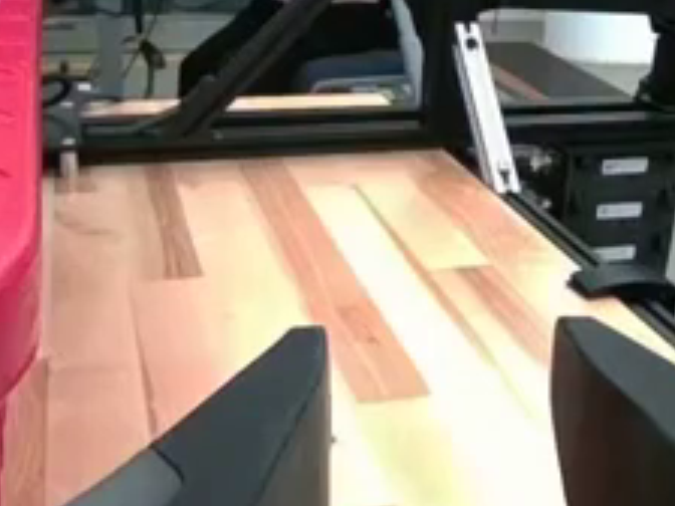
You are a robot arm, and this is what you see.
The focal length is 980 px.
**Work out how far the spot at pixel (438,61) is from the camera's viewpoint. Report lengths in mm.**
roughly 829 mm

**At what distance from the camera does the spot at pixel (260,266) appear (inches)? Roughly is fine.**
roughly 24 in

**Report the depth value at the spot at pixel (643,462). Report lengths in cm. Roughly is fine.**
roughly 8 cm

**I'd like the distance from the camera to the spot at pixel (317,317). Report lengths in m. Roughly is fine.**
roughly 0.56 m

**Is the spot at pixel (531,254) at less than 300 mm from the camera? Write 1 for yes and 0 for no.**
0

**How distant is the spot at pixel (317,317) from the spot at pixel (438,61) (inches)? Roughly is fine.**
roughly 14 in

